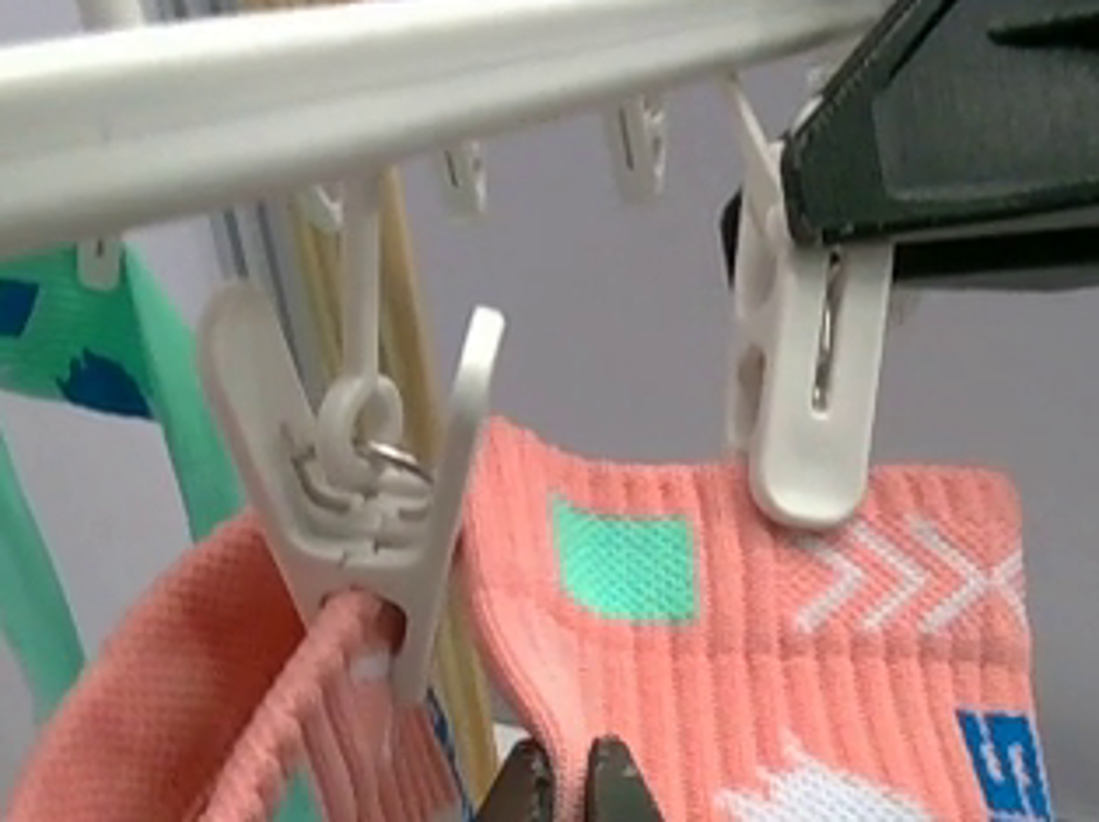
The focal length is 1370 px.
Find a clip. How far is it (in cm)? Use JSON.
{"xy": [810, 306], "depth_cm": 17.6}
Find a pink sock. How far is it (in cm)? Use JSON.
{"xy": [820, 694], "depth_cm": 16.9}
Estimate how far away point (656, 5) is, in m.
0.157
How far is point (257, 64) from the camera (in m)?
0.109
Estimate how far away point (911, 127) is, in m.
0.178
